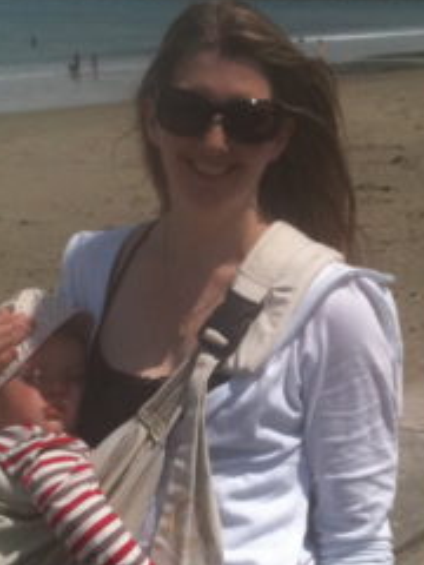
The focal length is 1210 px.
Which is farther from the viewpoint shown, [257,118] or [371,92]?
[371,92]

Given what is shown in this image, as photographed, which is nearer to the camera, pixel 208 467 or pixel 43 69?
pixel 208 467

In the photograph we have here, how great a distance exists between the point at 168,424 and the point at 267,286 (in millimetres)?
237

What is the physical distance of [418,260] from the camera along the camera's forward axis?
943 cm

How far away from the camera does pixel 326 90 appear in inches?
75.6

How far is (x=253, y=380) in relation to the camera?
1667 mm

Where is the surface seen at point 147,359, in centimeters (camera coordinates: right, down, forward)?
(-10, 11, 180)

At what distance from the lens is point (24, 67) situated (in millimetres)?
47824

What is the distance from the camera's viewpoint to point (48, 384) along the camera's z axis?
5.89ft

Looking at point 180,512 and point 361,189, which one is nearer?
point 180,512

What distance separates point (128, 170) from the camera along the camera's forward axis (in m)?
16.3

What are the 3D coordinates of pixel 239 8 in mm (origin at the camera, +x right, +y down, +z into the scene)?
(42, -425, 1872)

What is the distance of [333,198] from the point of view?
6.59 ft

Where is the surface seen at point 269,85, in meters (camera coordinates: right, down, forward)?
(0.09, -0.30, 1.86)

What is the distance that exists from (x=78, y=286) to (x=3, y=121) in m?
24.2

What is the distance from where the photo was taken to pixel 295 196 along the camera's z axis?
2.00 metres

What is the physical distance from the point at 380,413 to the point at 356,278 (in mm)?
192

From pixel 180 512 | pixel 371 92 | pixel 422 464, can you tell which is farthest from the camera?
pixel 371 92

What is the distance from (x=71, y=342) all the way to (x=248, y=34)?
536 millimetres

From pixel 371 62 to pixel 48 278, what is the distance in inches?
1392

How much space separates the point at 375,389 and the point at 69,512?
45 cm

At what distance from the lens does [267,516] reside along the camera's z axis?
66.3 inches

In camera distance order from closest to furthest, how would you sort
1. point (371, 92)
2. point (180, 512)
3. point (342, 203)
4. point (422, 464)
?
1. point (180, 512)
2. point (342, 203)
3. point (422, 464)
4. point (371, 92)
